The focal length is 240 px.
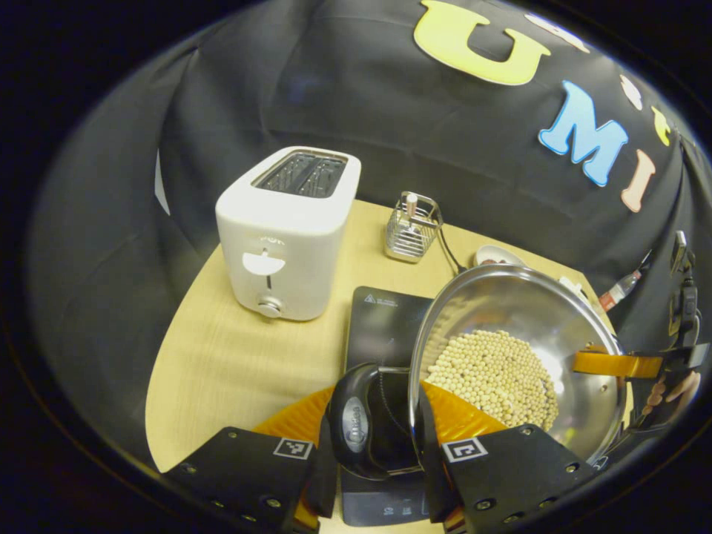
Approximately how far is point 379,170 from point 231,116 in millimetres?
422

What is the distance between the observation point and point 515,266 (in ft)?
0.72

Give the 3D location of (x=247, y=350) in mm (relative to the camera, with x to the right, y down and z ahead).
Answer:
(-144, 120, 268)

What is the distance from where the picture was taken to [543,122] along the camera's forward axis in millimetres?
352

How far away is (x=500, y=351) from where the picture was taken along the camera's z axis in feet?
0.71

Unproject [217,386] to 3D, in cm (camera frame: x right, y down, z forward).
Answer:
(-17.5, 16.2, 21.8)

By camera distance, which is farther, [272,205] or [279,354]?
[279,354]

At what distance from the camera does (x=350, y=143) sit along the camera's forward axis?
488 mm

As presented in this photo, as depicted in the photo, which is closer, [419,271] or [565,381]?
[565,381]

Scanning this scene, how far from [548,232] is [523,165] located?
34.2 centimetres

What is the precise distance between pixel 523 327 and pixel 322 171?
0.35 metres

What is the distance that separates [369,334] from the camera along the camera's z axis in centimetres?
26.8

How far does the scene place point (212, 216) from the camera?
2.051ft

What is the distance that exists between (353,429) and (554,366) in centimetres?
28.8

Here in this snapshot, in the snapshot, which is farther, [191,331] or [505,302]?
[191,331]

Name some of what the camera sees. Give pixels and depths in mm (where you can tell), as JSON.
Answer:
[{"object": "white toaster", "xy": [285, 236], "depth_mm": 205}, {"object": "steel pot", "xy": [500, 311], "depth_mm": 231}, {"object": "wire basket", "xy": [411, 226]}, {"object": "black induction cooktop", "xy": [386, 327], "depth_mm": 280}]

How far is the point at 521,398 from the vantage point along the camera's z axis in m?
0.17

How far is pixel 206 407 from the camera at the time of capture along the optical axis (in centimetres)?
19.2
